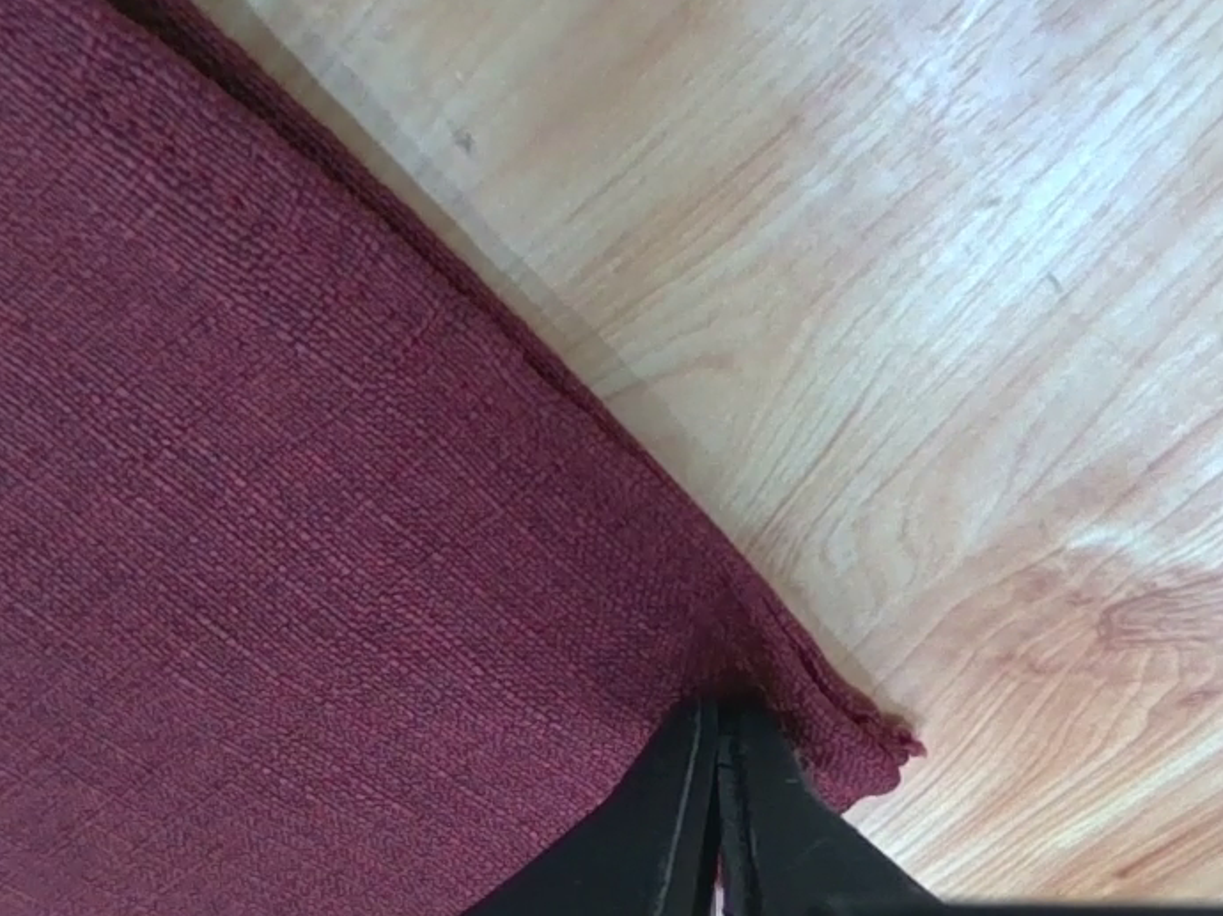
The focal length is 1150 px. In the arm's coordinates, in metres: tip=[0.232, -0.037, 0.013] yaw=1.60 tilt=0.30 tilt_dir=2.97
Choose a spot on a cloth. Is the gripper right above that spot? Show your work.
Cloth: pixel (171, 601)
Going straight down, the gripper lands at: (713, 715)
Error right in the picture ~ -0.064 m
Error up in the picture ~ 0.023 m
Picture right, in the arm's axes = (cos(yaw), sin(yaw)) = (cos(1.60), sin(1.60)) = (-0.029, 1.000)
Picture up, in the arm's axes = (-sin(yaw), cos(yaw)) = (-1.000, -0.029)
Move = error right * picture right + error up * picture up = -0.064 * (-0.029, 1.000) + 0.023 * (-1.000, -0.029) = (-0.021, -0.065) m
Target = tip + move = (0.232, -0.037) + (-0.021, -0.065) = (0.211, -0.102) m
Length of the move = sqrt((-0.021)**2 + (-0.065)**2) = 0.068 m
Lined up (within 0.02 m)? 0.068 >= 0.02, so no
